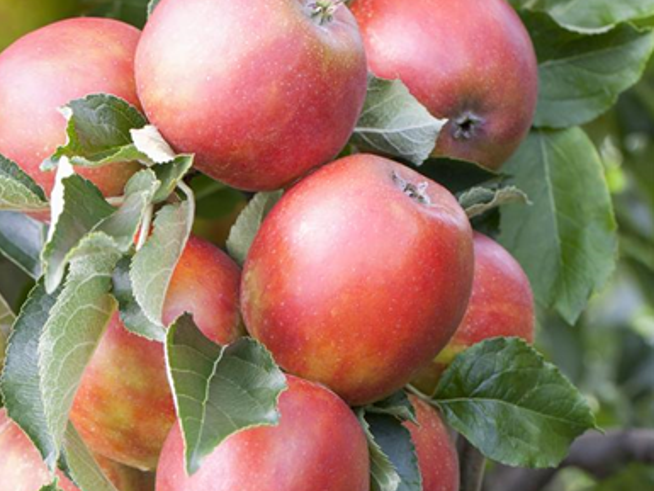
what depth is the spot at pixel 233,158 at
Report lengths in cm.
59.5

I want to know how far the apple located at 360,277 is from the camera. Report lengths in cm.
58.6

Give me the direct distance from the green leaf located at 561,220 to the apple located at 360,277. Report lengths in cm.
21.1

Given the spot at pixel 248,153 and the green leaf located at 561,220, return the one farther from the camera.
green leaf located at 561,220

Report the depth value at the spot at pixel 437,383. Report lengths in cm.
65.9

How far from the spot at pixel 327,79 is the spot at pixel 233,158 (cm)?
3.5

